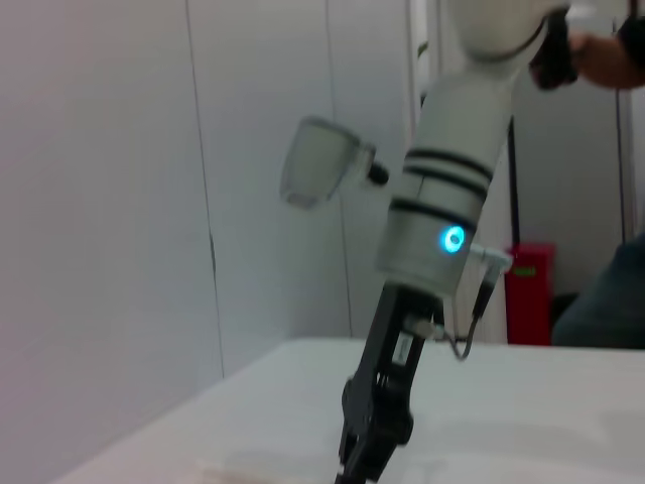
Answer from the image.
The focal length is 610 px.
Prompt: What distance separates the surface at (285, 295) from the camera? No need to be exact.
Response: About 913 millimeters.

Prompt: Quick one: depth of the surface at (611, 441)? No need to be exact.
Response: About 507 millimeters.

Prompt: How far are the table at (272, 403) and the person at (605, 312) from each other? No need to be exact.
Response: About 794 millimeters.

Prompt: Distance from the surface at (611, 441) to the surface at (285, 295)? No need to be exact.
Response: About 504 millimeters.

